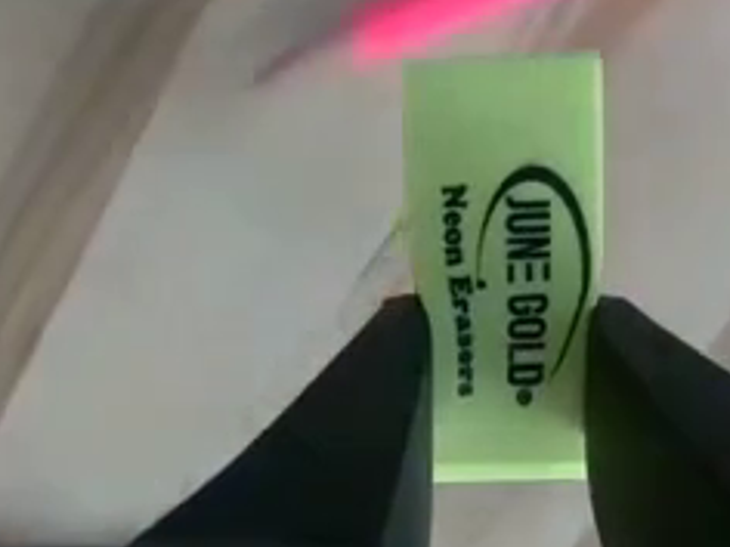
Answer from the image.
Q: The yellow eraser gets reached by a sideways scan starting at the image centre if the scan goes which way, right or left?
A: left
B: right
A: B: right
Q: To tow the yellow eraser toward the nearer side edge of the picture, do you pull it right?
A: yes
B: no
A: A: yes
